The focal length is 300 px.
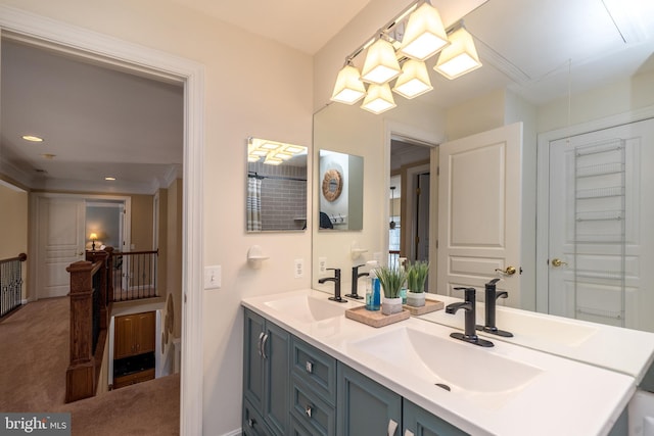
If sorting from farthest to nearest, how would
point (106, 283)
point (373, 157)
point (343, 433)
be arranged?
point (106, 283), point (373, 157), point (343, 433)

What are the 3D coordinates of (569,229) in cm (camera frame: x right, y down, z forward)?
(85, 4, 104)

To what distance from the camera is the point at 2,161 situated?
4.55 metres

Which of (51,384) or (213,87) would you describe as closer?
(213,87)

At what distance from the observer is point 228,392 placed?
1811mm

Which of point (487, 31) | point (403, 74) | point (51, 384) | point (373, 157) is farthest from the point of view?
point (51, 384)

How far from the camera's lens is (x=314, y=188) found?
216 centimetres

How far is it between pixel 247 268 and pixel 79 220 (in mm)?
7036

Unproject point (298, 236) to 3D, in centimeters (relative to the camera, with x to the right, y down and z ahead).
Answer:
(-20, 13, 211)

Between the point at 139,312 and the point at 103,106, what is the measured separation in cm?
483

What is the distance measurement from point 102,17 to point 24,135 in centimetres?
312

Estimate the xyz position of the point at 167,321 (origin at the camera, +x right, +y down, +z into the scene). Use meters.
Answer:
(-3.04, 1.96, 5.66)

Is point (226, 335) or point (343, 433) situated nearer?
point (343, 433)

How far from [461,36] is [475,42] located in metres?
0.07

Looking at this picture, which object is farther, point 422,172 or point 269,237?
point 269,237

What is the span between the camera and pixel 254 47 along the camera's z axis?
1.92 metres

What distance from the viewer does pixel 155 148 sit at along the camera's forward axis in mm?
3982

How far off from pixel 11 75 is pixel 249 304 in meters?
2.35

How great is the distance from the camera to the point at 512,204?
1.21m

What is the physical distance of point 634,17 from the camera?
935 mm

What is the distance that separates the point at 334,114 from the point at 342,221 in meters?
0.75

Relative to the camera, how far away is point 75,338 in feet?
8.33

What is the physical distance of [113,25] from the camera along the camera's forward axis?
1.49 m
